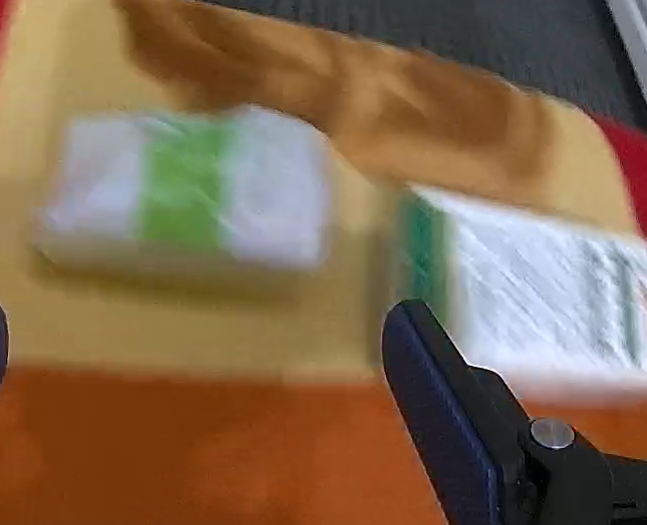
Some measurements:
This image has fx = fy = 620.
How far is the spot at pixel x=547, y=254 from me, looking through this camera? 18.3 centimeters
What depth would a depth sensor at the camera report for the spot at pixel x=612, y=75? 118.5 centimeters
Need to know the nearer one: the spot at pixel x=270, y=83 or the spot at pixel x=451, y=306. the spot at pixel x=451, y=306
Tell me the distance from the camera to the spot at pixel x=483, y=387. 9.6 centimeters
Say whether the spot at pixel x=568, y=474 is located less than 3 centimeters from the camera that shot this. no
